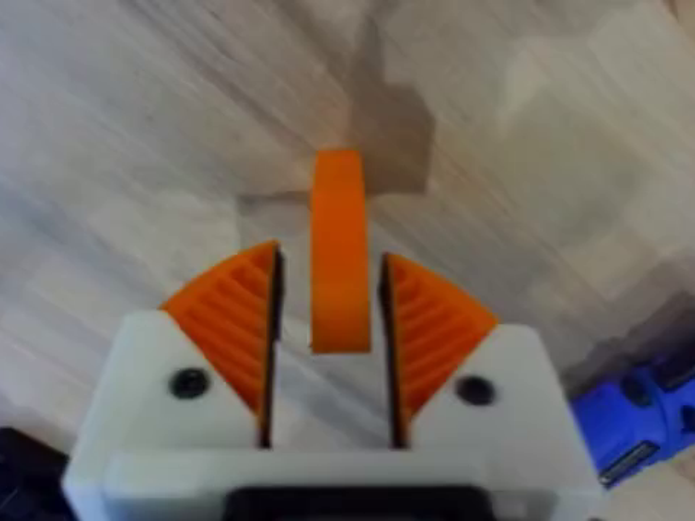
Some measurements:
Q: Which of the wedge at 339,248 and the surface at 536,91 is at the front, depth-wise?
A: the wedge at 339,248
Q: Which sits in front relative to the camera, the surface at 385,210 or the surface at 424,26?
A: the surface at 424,26
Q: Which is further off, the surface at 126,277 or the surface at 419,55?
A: the surface at 126,277
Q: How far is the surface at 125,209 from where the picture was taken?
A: 246mm
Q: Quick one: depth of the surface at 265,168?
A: 238mm
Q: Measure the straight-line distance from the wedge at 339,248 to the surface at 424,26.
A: 97mm
